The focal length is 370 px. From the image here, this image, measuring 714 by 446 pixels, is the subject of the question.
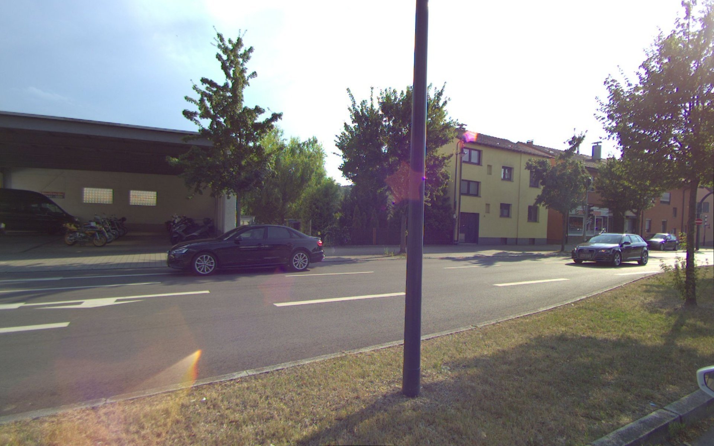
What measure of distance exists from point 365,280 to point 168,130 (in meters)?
12.1

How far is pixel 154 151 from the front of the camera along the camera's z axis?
1940 cm

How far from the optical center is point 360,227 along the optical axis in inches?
859

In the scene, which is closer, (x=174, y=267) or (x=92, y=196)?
(x=174, y=267)

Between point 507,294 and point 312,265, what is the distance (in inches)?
244

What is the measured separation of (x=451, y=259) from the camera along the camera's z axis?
52.3ft

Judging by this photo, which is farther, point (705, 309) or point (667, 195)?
point (667, 195)

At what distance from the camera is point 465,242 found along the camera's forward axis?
25214mm

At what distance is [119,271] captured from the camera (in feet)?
33.6

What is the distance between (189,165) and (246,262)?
5.17 meters

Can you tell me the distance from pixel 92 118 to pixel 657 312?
731 inches

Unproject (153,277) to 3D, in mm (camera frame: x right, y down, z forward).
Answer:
(-5224, 1260, 9254)

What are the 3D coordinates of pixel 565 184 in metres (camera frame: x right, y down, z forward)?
(12.90, -2.49, 23.00)

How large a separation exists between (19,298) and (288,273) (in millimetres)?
5574

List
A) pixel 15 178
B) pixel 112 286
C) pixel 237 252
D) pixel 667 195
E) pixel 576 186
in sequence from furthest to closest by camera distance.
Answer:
pixel 667 195, pixel 15 178, pixel 576 186, pixel 237 252, pixel 112 286

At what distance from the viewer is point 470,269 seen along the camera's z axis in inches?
489

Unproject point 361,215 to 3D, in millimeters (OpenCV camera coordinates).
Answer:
(91, -631, 22537)

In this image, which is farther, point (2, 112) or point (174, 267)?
point (2, 112)

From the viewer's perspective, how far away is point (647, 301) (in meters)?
6.91

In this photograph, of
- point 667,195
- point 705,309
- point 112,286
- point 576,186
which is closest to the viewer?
point 705,309

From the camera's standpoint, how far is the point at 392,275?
1060cm

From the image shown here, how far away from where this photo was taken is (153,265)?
1144 centimetres

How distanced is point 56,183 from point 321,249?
2941 centimetres
